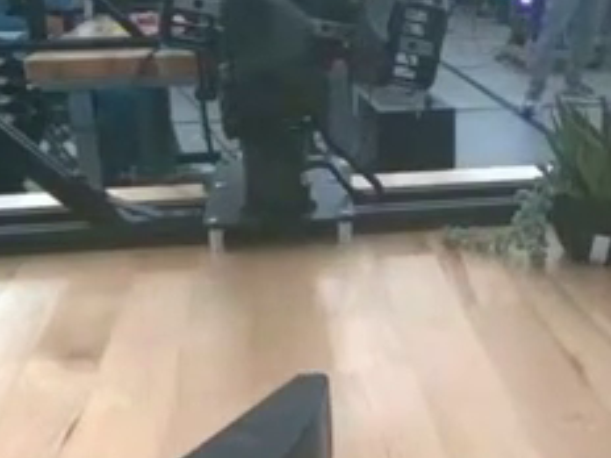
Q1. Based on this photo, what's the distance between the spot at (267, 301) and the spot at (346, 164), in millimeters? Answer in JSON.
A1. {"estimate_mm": 216}

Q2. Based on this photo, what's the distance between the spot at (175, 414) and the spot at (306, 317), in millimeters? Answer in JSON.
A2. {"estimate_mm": 139}

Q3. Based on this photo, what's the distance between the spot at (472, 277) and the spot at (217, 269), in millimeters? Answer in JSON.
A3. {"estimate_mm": 200}

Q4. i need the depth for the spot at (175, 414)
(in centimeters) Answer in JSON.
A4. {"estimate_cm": 47.3}

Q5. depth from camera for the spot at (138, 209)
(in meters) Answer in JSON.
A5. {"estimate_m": 0.755}

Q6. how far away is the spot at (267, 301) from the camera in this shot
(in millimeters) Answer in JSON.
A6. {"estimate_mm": 613}

